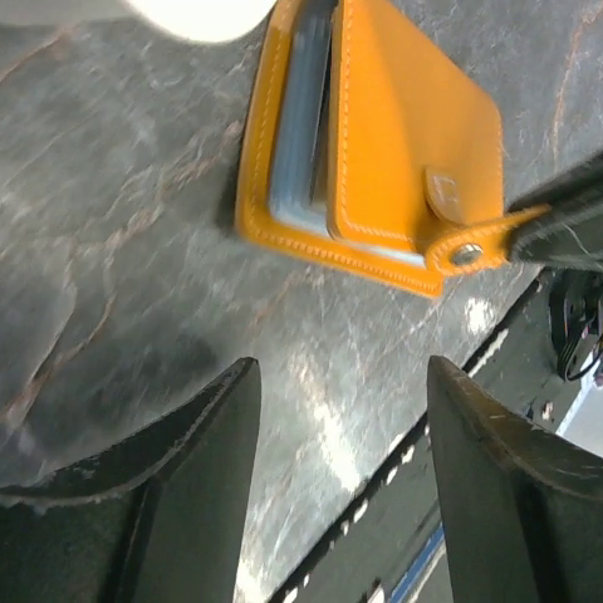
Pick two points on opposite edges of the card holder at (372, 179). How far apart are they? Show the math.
Physical span ~ 7.5 cm
Edges: (359, 274), (429, 40)
Span in pixels = sqrt((429 - 359)**2 + (274 - 40)**2) = 244 px
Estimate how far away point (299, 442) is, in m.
0.181
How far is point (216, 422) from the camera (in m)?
0.098
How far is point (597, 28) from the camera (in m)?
0.315
